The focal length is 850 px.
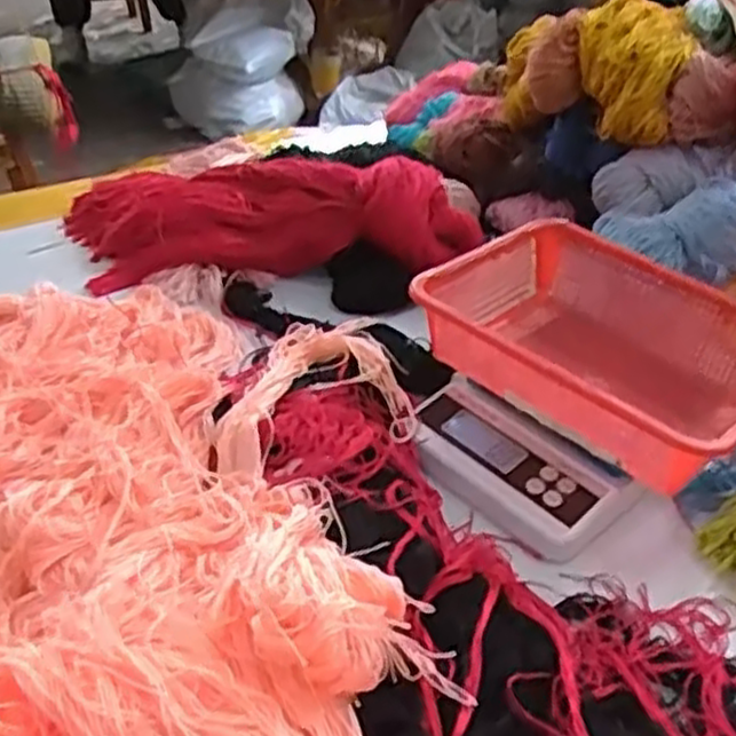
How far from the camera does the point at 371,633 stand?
422 mm

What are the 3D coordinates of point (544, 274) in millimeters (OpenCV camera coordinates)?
(150, -80, 713)

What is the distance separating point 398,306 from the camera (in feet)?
2.56

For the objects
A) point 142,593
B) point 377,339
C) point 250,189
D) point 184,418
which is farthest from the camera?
point 250,189

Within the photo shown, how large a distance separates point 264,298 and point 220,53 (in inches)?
79.39

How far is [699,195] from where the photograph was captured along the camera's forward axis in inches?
28.44

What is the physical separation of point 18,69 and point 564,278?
60.93 inches

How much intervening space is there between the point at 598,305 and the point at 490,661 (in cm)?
36.1

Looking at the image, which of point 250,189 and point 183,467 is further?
point 250,189

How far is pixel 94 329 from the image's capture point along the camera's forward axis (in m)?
0.70

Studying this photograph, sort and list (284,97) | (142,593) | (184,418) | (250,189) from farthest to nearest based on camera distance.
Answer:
(284,97)
(250,189)
(184,418)
(142,593)

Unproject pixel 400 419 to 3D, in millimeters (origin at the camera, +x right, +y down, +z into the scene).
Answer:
(23, 37, 610)

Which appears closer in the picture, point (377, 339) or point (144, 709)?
point (144, 709)

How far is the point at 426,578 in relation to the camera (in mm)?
483

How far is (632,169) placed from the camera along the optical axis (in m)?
0.77

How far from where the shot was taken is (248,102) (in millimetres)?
2696

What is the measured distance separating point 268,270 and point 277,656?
445 mm

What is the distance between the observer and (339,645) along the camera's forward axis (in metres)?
0.41

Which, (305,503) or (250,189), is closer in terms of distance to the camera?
(305,503)

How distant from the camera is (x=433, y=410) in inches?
24.69

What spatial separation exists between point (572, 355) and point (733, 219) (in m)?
0.19

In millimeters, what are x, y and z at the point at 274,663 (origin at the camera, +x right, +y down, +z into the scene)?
(-45, 144, 425)

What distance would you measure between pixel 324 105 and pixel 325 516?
7.900 feet
